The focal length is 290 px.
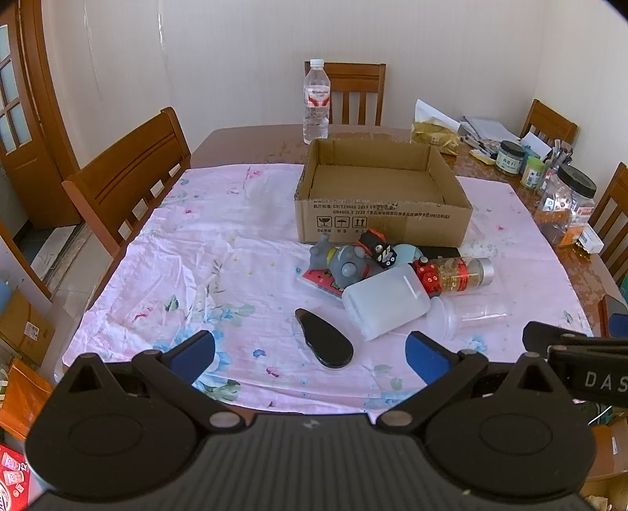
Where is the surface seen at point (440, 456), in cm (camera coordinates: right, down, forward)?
(2.6, 3.8, 4.4)

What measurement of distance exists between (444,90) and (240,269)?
1.45 m

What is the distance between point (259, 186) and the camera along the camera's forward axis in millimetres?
538

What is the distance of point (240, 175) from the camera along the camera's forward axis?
0.57m

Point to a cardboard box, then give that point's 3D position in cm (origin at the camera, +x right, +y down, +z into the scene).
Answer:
(382, 208), at (9.4, -7.3, 36.9)

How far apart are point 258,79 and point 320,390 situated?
1.43m

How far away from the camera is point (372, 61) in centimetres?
113.8

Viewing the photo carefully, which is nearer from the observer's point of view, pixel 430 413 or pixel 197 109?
pixel 430 413

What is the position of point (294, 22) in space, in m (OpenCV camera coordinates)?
(-0.073, -1.120, 1.013)

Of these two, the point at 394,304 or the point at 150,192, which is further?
the point at 150,192

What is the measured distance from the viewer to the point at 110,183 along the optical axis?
0.48 m

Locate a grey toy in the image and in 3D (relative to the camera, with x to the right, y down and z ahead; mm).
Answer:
[345, 265], at (40, 1, 333)

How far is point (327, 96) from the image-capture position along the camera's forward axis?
1.976ft

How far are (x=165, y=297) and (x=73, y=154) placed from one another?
193.2 cm

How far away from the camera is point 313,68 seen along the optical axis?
56.4 cm

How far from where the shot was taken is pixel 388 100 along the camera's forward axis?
1.28 meters

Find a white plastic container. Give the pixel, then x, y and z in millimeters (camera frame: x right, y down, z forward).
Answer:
(387, 300), at (80, 38, 299)

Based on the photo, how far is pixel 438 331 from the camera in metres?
0.30

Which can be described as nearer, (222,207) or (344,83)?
(222,207)

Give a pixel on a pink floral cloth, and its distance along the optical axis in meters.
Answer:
[220,259], 0.403 meters

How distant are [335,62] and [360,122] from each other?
33.3 centimetres
